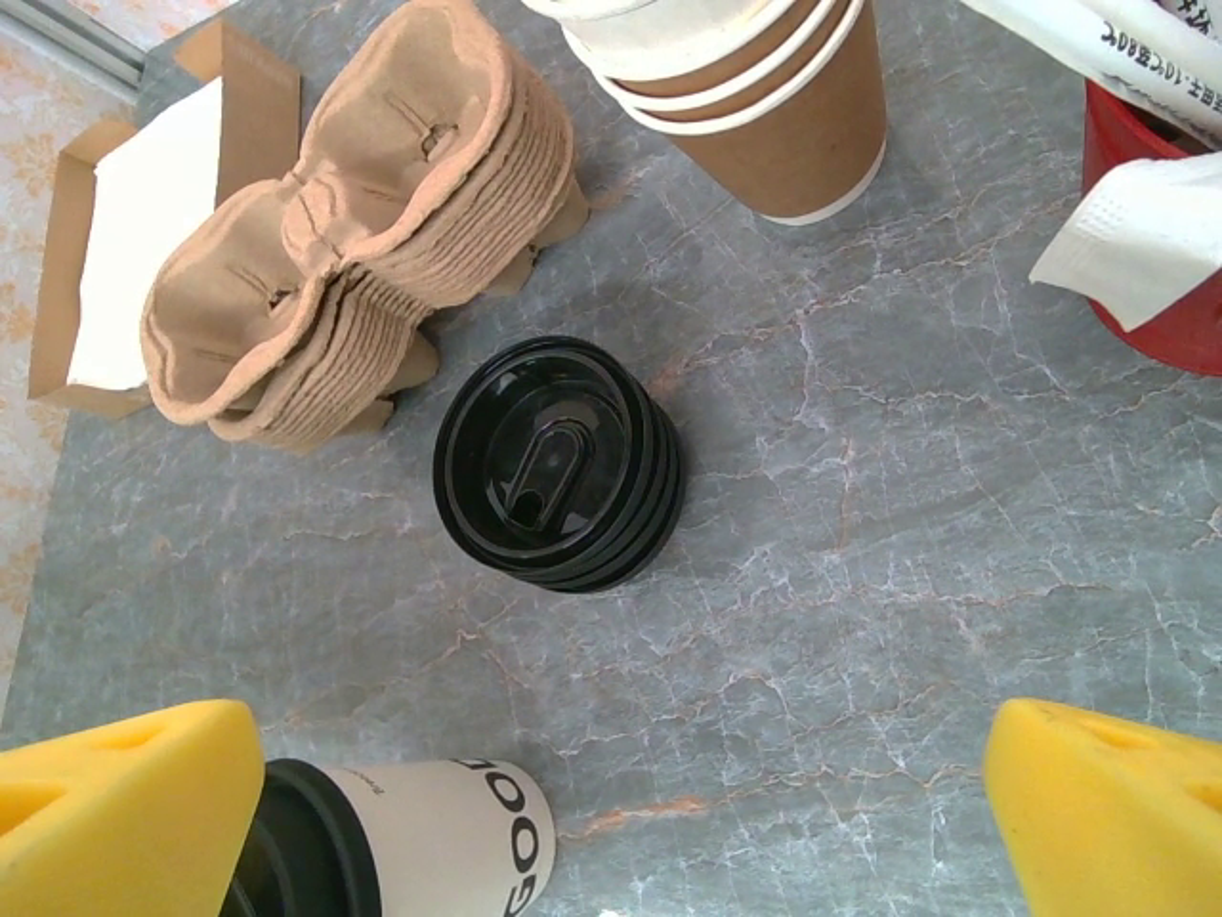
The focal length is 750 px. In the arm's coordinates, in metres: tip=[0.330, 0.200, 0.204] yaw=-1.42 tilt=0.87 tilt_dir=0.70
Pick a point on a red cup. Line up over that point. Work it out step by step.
Red cup: pixel (1180, 335)
Where the gripper would land: (915, 678)
Offset right in the image ~ 0.085 m
Offset up in the image ~ 0.092 m
Image right, in the arm's axes = (cos(yaw), sin(yaw)) = (cos(-1.42), sin(-1.42)) = (0.150, -0.989)
Image up, in the arm's axes = (-sin(yaw), cos(yaw)) = (0.989, 0.150)
Move = offset right * image right + offset up * image up = 0.085 * (0.150, -0.989) + 0.092 * (0.989, 0.150) = (0.104, -0.070) m
Goal = tip + move = (0.330, 0.200) + (0.104, -0.070) = (0.434, 0.130) m
Length of the move = sqrt(0.104**2 + (-0.070)**2) = 0.125 m
Lined up before the move (within 0.02 m)? 0.125 >= 0.02, so no
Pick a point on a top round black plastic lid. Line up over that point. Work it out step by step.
Top round black plastic lid: pixel (541, 440)
Where the gripper would land: (915, 678)
Offset right in the image ~ -0.121 m
Offset up in the image ~ 0.089 m
Image right, in the arm's axes = (cos(yaw), sin(yaw)) = (cos(-1.42), sin(-1.42)) = (0.150, -0.989)
Image up, in the arm's axes = (-sin(yaw), cos(yaw)) = (0.989, 0.150)
Move = offset right * image right + offset up * image up = -0.121 * (0.150, -0.989) + 0.089 * (0.989, 0.150) = (0.070, 0.133) m
Goal = tip + move = (0.330, 0.200) + (0.070, 0.133) = (0.400, 0.333) m
Length of the move = sqrt(0.070**2 + 0.133**2) = 0.150 m
Lined up before the move (within 0.02 m)? 0.150 >= 0.02, so no
